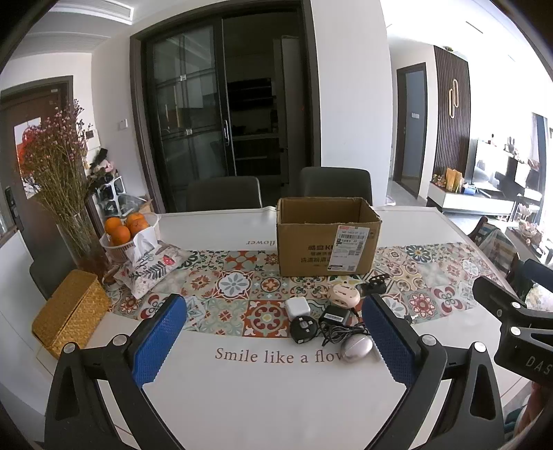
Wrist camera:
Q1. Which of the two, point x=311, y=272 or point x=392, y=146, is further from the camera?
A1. point x=392, y=146

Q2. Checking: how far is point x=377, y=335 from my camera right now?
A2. ~88mm

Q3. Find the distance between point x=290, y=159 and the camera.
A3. ~1806mm

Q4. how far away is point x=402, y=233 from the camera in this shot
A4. ~663mm

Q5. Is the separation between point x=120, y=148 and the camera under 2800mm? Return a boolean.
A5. true

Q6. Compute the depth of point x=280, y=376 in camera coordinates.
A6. ~313mm

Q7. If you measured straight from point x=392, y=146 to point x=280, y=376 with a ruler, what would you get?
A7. ~4088mm

